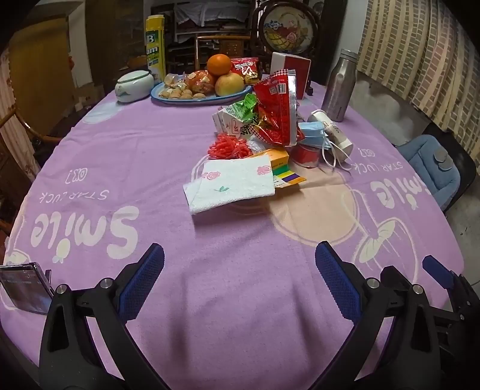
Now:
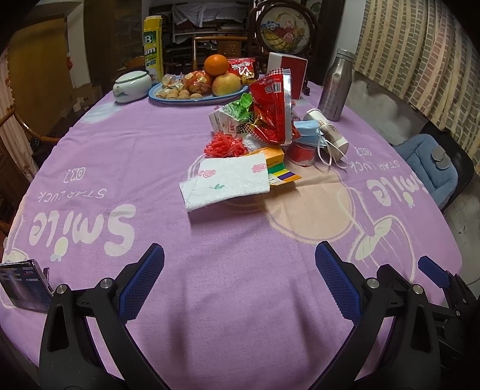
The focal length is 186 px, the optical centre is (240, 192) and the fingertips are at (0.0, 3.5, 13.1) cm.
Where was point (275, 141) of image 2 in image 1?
[279, 143]
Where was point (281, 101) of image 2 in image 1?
[286, 103]
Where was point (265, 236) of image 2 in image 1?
[269, 239]
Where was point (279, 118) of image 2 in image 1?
[284, 119]
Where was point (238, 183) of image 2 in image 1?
[243, 186]
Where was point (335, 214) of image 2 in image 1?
[340, 216]
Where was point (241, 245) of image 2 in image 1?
[246, 248]
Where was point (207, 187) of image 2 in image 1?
[212, 189]
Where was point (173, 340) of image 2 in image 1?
[176, 344]
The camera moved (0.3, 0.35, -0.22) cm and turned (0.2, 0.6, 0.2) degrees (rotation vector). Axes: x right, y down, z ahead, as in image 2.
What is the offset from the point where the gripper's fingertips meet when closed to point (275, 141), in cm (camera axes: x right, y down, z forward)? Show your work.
In image 1: (279, 143)
Lens distortion: small
With the camera's turn undone = (279, 143) rotated by (-0.2, -0.6, -0.2) degrees = (277, 144)
Parallax in y = 144 − 141 = 3 px, too small to triangulate
Estimated depth ≈ 24.1 cm
Right of the camera ≈ 4.7 cm
Down from the camera ≈ -6.9 cm
Offset = (right, down, depth) − fingertips = (4.7, -6.9, 24.1) − (0.0, 3.5, 13.1) = (4.7, -10.4, 11.0) cm
Between the fingers? no
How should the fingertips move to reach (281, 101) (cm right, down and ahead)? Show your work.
In image 1: (286, 103)
Lens distortion: too large to triangulate
Estimated depth ≈ 21.8 cm
Right of the camera ≈ 5.4 cm
Down from the camera ≈ -11.9 cm
Offset = (right, down, depth) − fingertips = (5.4, -11.9, 21.8) − (0.0, 3.5, 13.1) = (5.4, -15.4, 8.7) cm
Between the fingers? no
